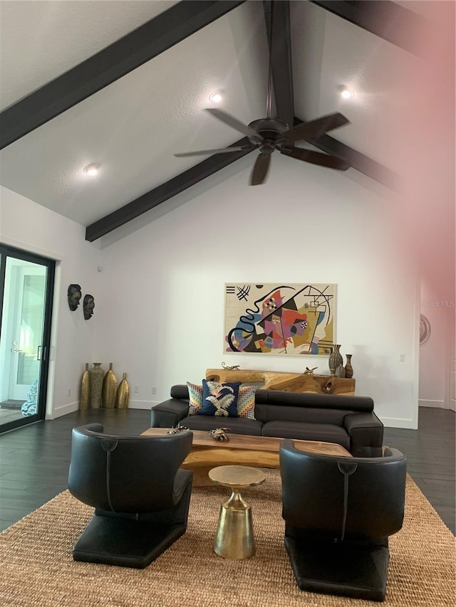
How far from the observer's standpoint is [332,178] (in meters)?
6.95

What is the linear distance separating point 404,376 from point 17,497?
5.27m

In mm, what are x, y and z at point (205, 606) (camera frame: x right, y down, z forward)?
(-107, 1450, 2135)

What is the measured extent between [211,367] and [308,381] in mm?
1564

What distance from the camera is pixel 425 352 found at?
8547 millimetres

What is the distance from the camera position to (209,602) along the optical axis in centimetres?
217

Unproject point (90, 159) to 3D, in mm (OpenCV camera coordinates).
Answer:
(-1644, -1724, 5328)

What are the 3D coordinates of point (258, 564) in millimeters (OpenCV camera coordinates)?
(171, 1477, 2523)

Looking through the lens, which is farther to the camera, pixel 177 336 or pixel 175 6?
pixel 177 336

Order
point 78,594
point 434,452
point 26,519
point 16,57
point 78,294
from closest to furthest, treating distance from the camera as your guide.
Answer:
point 78,594 → point 26,519 → point 16,57 → point 434,452 → point 78,294

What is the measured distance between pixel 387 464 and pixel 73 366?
550cm

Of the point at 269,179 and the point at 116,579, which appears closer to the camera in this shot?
the point at 116,579

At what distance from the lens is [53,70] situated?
388cm

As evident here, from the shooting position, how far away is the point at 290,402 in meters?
4.84

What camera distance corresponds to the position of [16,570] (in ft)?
7.87

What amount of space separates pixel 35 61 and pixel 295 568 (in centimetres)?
416

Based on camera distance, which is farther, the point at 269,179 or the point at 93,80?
the point at 269,179

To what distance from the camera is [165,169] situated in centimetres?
650

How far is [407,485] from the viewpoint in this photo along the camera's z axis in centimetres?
398

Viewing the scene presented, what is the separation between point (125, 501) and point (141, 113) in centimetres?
409

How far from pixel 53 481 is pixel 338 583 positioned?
2532 mm

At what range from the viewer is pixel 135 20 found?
3768 millimetres

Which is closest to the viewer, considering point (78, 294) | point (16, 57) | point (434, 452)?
point (16, 57)
